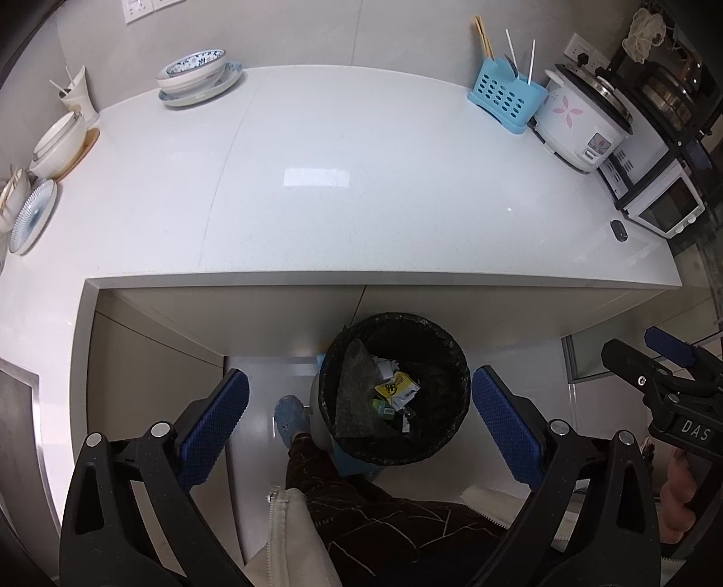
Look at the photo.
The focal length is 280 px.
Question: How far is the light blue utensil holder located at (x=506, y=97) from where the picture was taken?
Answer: 42.8 centimetres

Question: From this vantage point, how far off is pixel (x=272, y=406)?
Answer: 99.8 centimetres

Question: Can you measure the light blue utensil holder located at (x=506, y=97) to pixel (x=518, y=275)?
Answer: 43.1 centimetres

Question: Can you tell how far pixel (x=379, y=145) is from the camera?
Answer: 38.3 centimetres

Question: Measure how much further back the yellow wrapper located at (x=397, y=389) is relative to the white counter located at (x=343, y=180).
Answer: 29.9 centimetres

